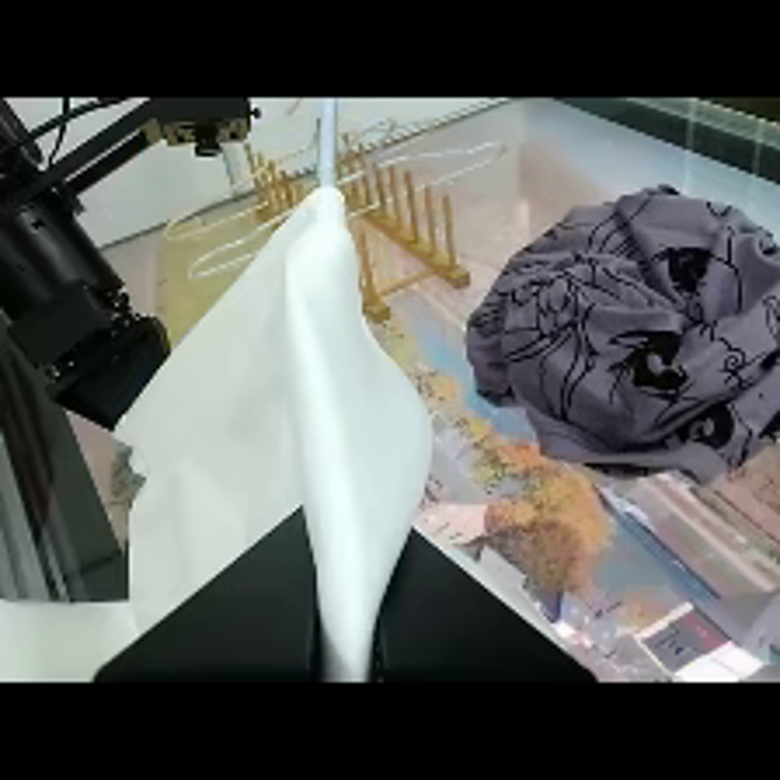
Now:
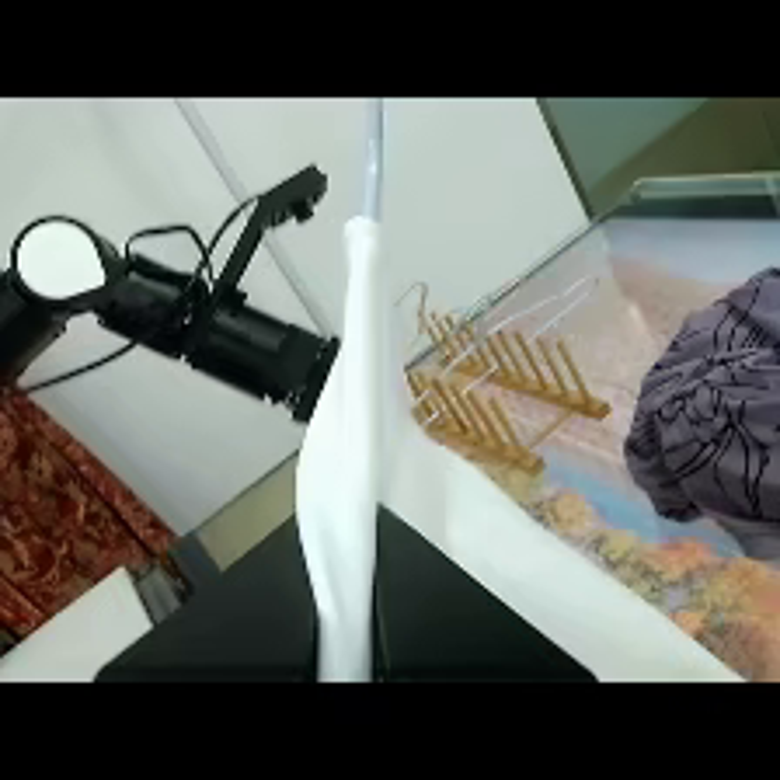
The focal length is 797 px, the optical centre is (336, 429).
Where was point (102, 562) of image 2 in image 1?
out of view
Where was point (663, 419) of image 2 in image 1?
[514, 301]
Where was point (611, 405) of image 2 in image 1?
[471, 277]
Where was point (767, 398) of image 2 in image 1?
[615, 307]
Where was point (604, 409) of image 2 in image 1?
[464, 278]
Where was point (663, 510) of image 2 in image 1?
[482, 389]
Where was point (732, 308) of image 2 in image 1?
[617, 212]
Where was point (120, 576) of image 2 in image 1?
out of view
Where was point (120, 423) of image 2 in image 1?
out of view
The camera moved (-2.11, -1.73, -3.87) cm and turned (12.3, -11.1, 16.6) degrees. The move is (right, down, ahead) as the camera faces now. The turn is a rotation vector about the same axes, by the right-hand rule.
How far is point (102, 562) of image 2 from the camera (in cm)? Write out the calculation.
Match in image 1: out of view, so can't triangulate
Estimated depth: about 130.1 cm
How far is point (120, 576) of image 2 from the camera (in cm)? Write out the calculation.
Match in image 1: out of view, so can't triangulate
Estimated depth: about 122.4 cm
